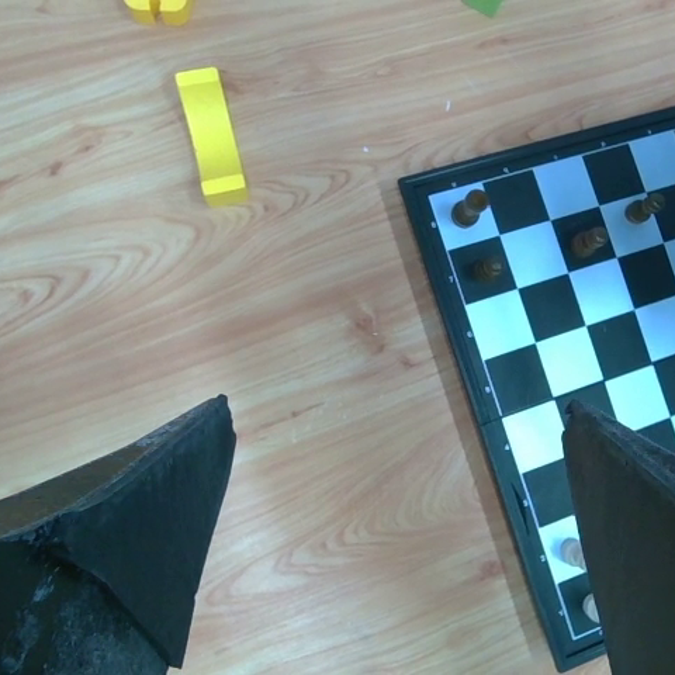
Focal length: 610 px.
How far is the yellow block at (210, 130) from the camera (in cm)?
34.9
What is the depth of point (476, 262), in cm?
37.4
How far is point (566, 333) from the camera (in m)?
0.38
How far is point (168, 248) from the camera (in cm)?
36.7
